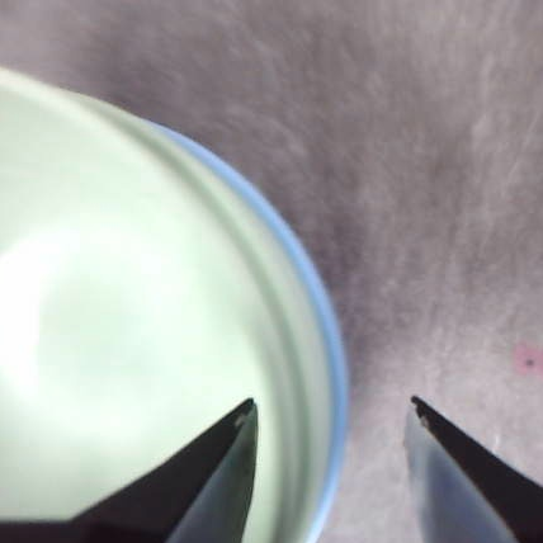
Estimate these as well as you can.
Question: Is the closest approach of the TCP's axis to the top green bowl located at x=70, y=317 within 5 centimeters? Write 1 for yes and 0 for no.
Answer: 0

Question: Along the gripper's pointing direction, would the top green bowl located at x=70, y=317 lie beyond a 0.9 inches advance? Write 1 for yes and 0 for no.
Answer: 1

